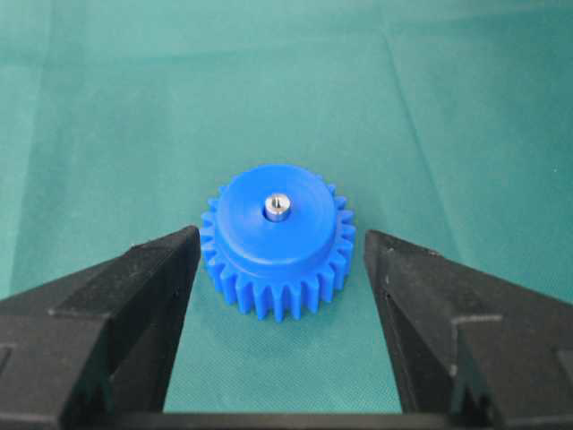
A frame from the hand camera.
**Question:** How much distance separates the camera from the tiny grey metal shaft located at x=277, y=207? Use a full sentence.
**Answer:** The camera sees the tiny grey metal shaft located at x=277, y=207 at a depth of 11.1 inches.

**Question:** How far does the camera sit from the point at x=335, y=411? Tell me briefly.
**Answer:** The point at x=335, y=411 is at a depth of 10.8 inches.

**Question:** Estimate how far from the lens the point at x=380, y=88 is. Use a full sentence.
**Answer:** From the lens, the point at x=380, y=88 is about 15.2 inches away.

